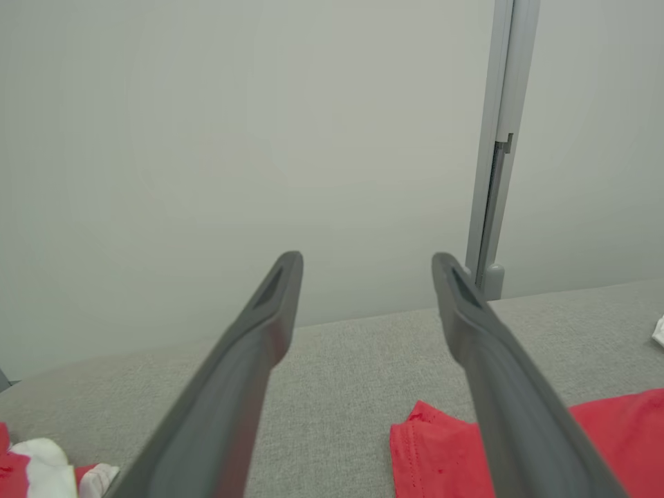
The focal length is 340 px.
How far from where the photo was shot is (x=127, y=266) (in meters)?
0.633

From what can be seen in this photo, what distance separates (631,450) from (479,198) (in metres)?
0.461

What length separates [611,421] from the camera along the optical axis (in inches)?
8.34

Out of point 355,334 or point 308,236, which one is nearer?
point 355,334

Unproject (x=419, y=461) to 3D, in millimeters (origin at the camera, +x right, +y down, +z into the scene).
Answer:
(56, 137, 213)

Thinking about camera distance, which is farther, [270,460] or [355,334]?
[355,334]

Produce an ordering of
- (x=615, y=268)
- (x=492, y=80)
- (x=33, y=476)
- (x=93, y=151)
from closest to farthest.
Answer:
(x=33, y=476) < (x=492, y=80) < (x=93, y=151) < (x=615, y=268)

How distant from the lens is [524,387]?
5.9cm

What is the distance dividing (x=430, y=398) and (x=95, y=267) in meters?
0.614

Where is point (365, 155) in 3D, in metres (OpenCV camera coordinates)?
(0.055, -0.152, 0.547)

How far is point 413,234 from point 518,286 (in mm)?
281

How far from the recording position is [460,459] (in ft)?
0.676

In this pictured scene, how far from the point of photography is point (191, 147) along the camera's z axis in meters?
0.539

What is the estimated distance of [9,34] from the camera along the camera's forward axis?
18.26 inches

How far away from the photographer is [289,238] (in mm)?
615

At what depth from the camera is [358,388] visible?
28.9 cm

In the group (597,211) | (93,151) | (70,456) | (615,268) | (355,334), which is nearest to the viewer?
(70,456)

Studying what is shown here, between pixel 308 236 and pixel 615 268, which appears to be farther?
pixel 615 268

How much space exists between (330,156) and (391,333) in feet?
1.025

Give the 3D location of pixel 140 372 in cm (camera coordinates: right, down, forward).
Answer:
(-18.5, 12.1, 35.3)

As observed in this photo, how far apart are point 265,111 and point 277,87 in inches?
1.55

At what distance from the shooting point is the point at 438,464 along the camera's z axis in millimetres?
208

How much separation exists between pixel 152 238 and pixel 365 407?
493 mm
